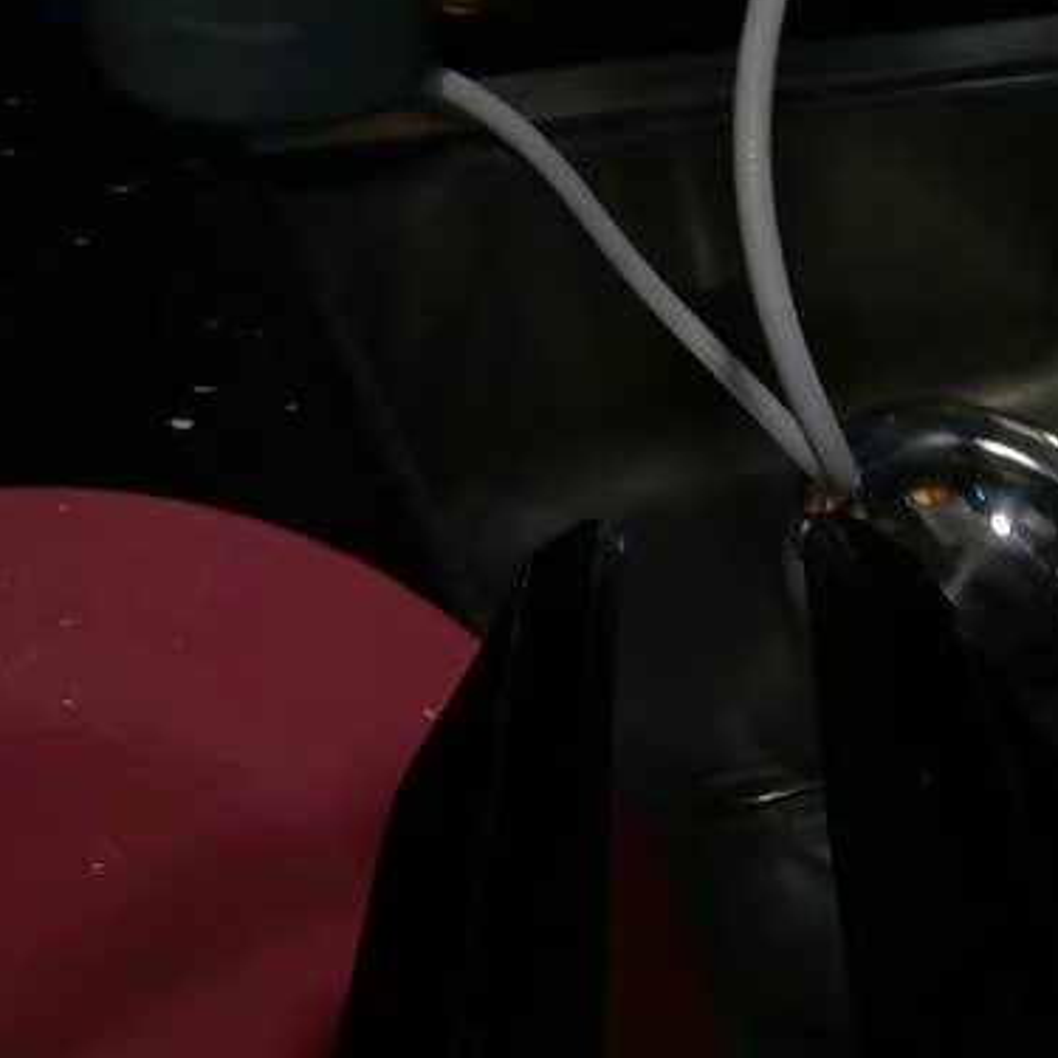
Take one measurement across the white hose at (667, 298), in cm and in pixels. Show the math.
True size ≈ 16.6 cm
Endpoints: (444, 71), (806, 439)
Size in the image = √((806 − 444)² + (439 − 71)²) = 516 px
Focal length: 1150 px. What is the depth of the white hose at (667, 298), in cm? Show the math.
Distance = focal length × true size / size in the image = 1150 × 16.6 / 516 = 37.0 cm
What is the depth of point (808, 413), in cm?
35.2
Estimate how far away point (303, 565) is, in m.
0.19
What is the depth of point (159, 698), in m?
0.19
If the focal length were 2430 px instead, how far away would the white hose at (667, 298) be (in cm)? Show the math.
Distance = focal length × true size / size in the image = 2430 × 16.6 / 516 = 78.2 cm
